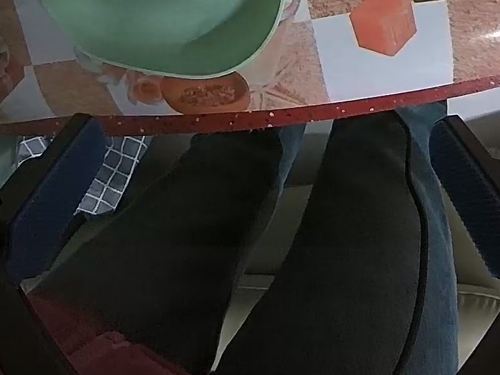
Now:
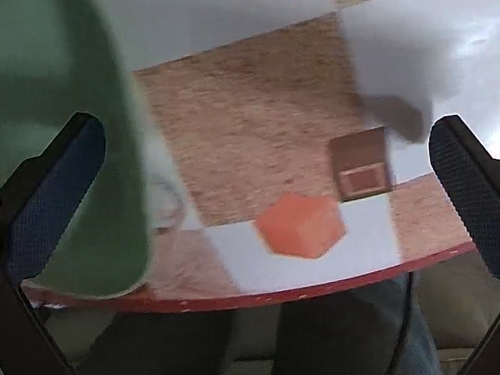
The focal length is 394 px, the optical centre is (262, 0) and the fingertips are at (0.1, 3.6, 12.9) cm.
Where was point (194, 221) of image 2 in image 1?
[304, 13]
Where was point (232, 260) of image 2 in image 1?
[325, 54]
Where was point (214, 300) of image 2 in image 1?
[297, 109]
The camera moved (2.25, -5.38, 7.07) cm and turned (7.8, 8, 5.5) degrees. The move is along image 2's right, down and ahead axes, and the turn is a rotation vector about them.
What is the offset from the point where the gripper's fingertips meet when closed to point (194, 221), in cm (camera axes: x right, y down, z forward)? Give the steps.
Same point in image 1: (304, 13)
Lens distortion: too large to triangulate
Estimated depth ≈ 13.7 cm
Right of the camera ≈ -2.7 cm
Down from the camera ≈ 8.8 cm
From the fingertips = (right, down, depth) - fingertips = (-2.7, 8.8, 13.7) - (0.1, 3.6, 12.9) = (-2.8, 5.2, 0.8) cm
Is that point where the fingertips would close? no
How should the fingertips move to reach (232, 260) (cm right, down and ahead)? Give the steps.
Same point in image 1: (325, 54)
Lens distortion: too large to triangulate
Estimated depth ≈ 13.9 cm
Right of the camera ≈ -1.2 cm
Down from the camera ≈ 10.9 cm
From the fingertips = (right, down, depth) - fingertips = (-1.2, 10.9, 13.9) - (0.1, 3.6, 12.9) = (-1.3, 7.3, 1.0) cm
Is that point where the fingertips would close? no
